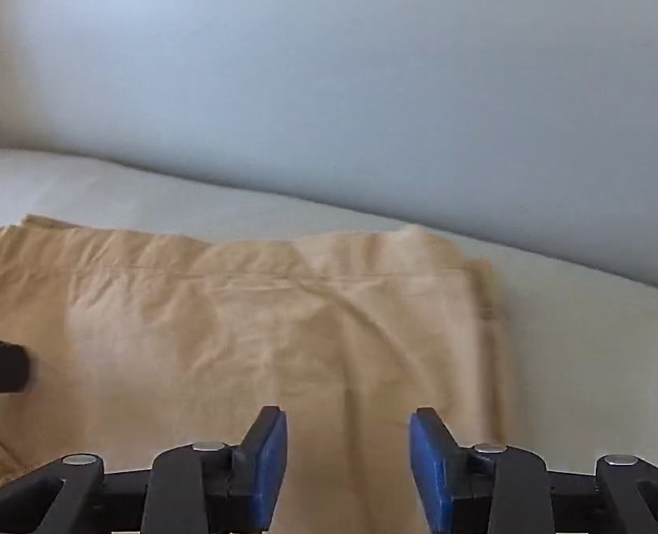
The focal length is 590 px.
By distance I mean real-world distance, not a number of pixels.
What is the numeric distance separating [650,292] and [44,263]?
26.8cm

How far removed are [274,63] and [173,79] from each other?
8.9 centimetres

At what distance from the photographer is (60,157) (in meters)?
0.467

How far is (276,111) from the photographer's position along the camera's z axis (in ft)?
1.050

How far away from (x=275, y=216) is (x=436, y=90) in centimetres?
10.7

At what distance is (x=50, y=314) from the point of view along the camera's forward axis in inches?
9.44

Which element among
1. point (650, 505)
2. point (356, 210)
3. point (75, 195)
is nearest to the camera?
point (650, 505)

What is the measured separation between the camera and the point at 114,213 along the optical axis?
0.366 meters

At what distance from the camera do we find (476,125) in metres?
0.252

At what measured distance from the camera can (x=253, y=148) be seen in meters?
0.340

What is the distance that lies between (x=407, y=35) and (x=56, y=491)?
23.6 cm

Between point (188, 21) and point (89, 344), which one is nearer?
point (89, 344)

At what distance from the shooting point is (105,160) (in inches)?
17.39

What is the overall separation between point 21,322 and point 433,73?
0.213 meters

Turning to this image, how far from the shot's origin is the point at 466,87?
0.813 feet

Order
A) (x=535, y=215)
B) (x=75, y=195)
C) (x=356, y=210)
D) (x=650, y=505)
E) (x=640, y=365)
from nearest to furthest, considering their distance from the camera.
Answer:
1. (x=650, y=505)
2. (x=640, y=365)
3. (x=535, y=215)
4. (x=356, y=210)
5. (x=75, y=195)

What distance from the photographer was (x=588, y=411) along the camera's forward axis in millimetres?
191

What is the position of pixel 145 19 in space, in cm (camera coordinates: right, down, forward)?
(-12.2, -16.5, 35.8)

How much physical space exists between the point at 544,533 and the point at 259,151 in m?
0.296

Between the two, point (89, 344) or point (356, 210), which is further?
point (356, 210)

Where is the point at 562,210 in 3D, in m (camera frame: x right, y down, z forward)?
(0.100, -0.025, 0.240)

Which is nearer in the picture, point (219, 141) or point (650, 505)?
point (650, 505)

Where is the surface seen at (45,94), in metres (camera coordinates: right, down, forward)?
(-0.251, -0.155, 0.470)
